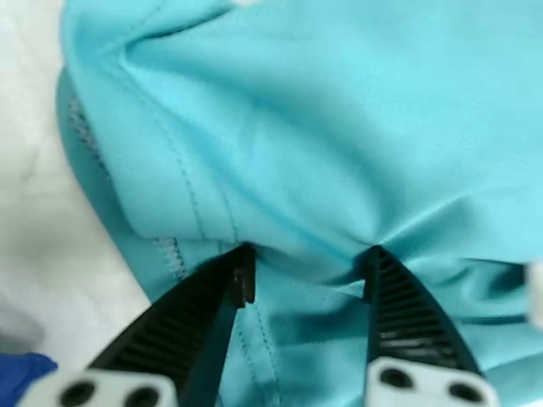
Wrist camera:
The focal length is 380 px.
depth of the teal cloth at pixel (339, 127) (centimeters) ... 11.0
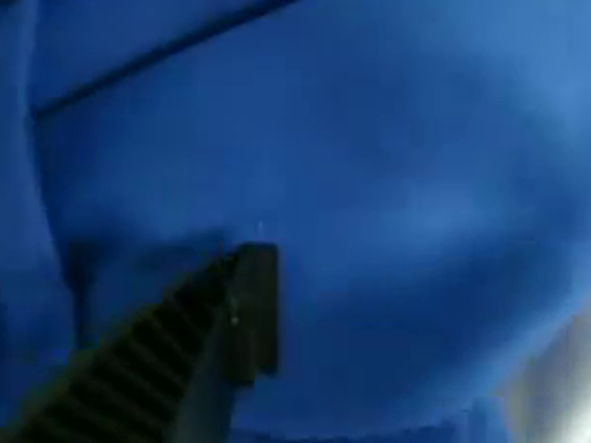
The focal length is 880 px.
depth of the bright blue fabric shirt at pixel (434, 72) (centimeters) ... 12.1
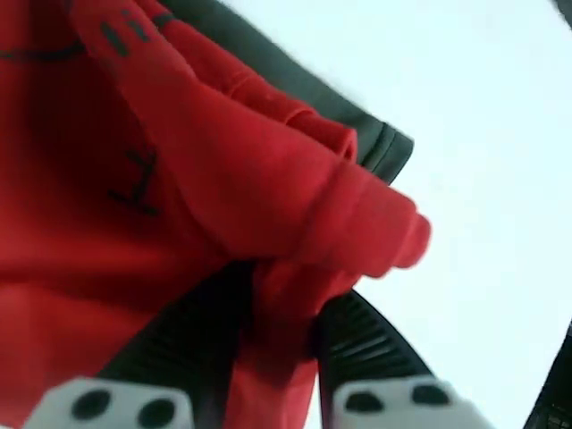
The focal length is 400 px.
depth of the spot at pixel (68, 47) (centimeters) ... 12.3
